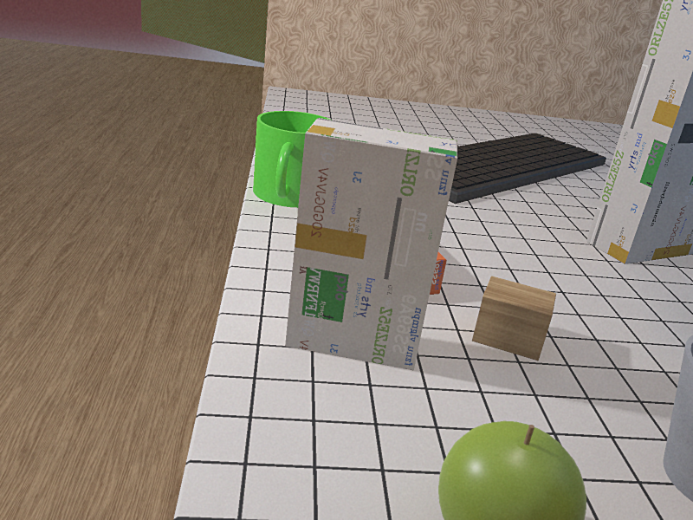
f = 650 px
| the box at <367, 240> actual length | 15.8 cm |
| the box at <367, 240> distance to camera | 41.3 cm |
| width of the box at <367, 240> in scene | 9.1 cm |
